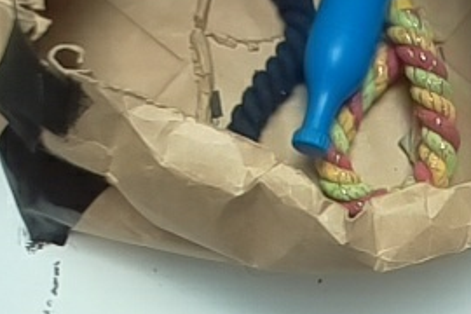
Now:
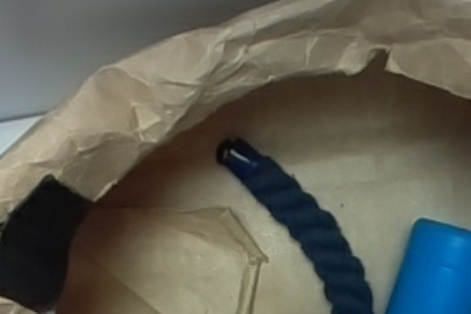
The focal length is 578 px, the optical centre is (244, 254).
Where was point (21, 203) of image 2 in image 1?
out of view
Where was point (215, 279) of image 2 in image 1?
out of view
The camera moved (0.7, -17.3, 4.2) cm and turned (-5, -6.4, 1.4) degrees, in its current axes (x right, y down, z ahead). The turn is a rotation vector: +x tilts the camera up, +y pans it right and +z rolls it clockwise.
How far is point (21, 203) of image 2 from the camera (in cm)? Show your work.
Match in image 1: out of view, so can't triangulate
Estimated depth ≈ 14.7 cm
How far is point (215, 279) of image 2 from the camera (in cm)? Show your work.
Match in image 1: out of view, so can't triangulate
Estimated depth ≈ 24.5 cm
